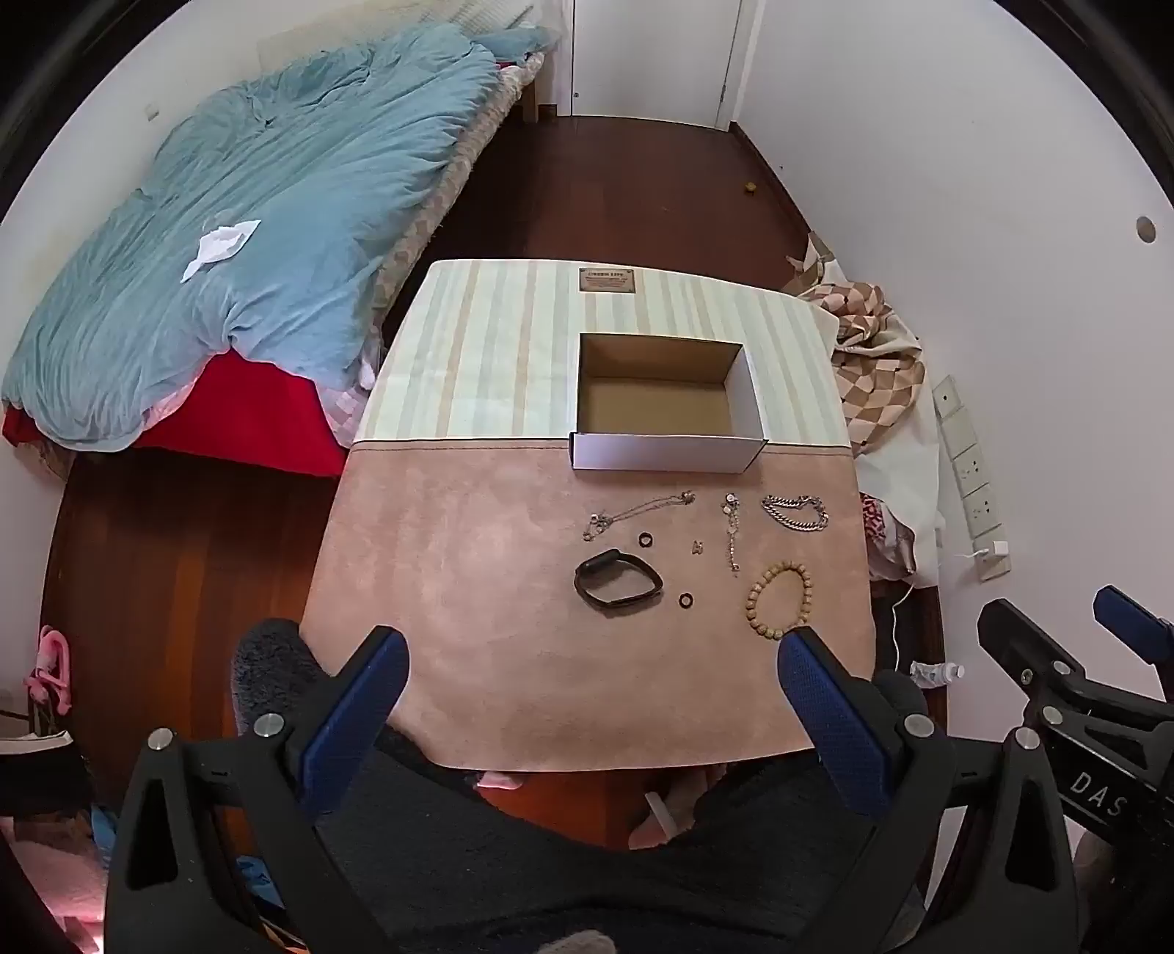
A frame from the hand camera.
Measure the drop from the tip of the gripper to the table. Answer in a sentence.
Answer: The tips are 26.7 cm up.
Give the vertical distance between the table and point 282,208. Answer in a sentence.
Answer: Its height is 16.4 cm.
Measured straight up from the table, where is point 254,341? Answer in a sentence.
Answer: Its height is 8.2 cm.
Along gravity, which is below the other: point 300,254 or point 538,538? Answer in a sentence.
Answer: Point 538,538 is lower.
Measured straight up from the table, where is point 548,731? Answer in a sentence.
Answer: It's 0.0 cm up.
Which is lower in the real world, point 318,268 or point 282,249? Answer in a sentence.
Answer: It's point 318,268.
